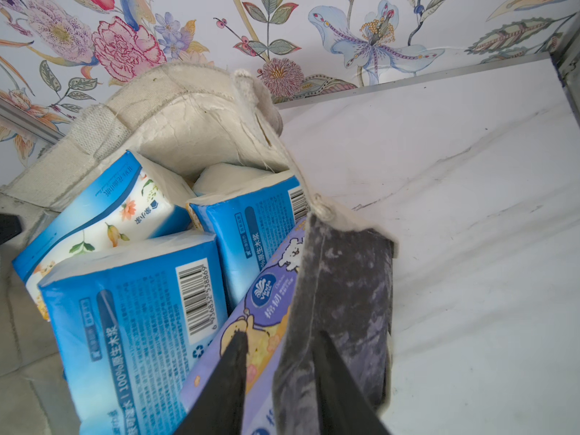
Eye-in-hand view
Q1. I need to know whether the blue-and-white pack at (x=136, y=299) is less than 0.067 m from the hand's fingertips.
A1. No

